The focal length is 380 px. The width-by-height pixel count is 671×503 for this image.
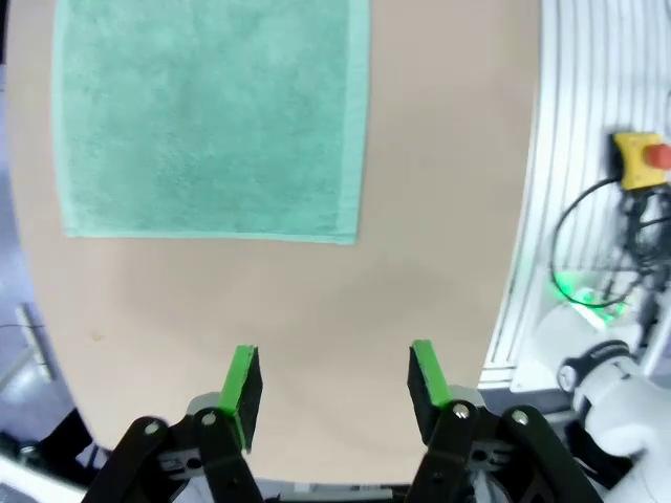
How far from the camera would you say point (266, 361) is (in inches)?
16.87

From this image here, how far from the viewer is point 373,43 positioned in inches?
11.71

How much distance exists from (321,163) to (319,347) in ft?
0.66

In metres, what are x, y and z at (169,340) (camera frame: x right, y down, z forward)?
(-0.198, 0.097, 0.423)

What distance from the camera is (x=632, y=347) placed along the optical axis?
0.46m

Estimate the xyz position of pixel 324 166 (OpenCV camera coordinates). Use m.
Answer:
(-0.009, -0.085, 0.341)

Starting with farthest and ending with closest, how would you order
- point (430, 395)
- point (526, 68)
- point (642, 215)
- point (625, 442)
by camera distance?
1. point (642, 215)
2. point (625, 442)
3. point (526, 68)
4. point (430, 395)

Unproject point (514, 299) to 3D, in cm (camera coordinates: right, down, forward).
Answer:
(27.9, 6.2, 54.5)

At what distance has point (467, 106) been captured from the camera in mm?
316

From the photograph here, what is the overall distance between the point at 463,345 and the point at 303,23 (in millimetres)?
375

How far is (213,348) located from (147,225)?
16.1 centimetres

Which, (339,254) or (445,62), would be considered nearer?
(445,62)

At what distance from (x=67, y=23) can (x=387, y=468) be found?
712 millimetres

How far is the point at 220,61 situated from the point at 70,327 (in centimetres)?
39.2

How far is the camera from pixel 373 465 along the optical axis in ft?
1.65

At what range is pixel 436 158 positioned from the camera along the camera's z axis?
33.7cm

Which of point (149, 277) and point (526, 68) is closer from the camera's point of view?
point (526, 68)

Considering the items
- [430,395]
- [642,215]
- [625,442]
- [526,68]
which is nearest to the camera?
[430,395]

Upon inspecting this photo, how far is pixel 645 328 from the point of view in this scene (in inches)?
21.44

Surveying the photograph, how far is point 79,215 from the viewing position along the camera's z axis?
36.3 cm

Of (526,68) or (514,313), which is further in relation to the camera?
(514,313)

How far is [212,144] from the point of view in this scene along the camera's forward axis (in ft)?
1.10

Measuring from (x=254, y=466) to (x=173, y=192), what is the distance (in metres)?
0.42
